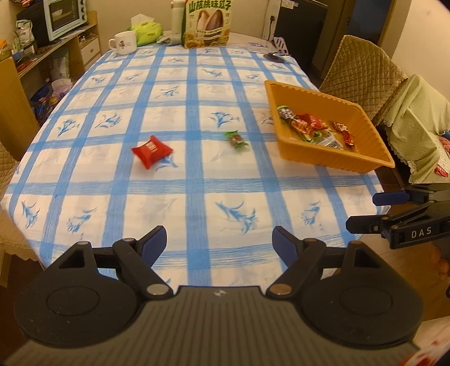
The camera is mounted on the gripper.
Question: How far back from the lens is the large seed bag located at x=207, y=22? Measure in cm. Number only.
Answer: 62.8

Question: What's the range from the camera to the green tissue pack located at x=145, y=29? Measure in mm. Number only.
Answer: 674

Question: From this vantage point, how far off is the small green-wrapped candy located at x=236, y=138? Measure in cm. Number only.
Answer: 37.4

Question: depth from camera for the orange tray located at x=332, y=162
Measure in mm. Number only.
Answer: 354

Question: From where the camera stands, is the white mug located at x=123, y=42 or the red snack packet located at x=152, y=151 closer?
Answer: red snack packet

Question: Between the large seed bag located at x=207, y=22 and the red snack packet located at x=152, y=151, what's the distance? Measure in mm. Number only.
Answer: 624

